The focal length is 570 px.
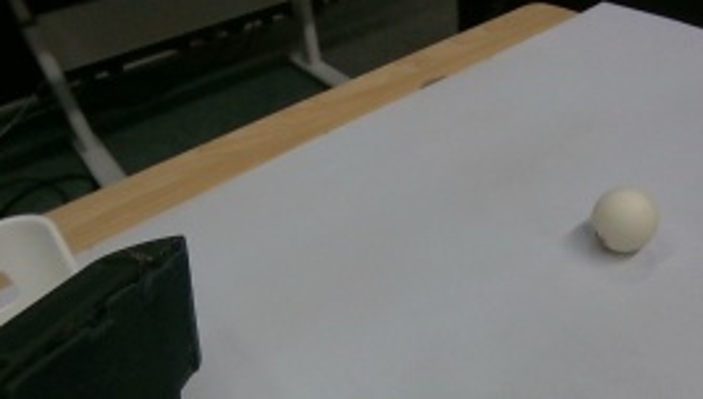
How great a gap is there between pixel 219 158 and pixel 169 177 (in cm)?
4.4

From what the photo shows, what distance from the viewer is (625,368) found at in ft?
0.898

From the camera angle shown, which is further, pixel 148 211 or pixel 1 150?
pixel 1 150

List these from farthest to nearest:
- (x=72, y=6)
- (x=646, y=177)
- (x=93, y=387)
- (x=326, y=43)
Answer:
(x=326, y=43)
(x=72, y=6)
(x=646, y=177)
(x=93, y=387)

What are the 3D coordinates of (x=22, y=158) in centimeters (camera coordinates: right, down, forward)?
(-95.0, -11.4, 178.5)

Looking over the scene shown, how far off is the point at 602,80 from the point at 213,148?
36.3 cm

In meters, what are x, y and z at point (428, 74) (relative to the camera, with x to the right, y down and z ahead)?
(0.083, -0.130, 0.602)

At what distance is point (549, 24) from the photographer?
2.188 feet

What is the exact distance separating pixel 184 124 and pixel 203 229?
1520mm

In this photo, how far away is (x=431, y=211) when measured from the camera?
15.48 inches

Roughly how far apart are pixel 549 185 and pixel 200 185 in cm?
28.2

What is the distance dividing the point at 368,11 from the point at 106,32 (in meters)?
1.119

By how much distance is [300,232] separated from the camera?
391 mm

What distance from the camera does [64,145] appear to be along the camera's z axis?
1.825m

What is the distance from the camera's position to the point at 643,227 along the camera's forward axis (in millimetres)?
317

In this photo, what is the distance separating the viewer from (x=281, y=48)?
7.319 feet

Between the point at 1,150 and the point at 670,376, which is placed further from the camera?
the point at 1,150

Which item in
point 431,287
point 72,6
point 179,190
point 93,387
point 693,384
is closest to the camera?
point 93,387

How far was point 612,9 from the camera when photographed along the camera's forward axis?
642 millimetres

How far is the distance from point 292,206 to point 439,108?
0.170m

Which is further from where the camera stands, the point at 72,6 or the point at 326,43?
the point at 326,43

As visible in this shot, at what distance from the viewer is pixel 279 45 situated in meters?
2.263

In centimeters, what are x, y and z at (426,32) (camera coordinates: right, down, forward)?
(29.4, -63.9, 221.4)
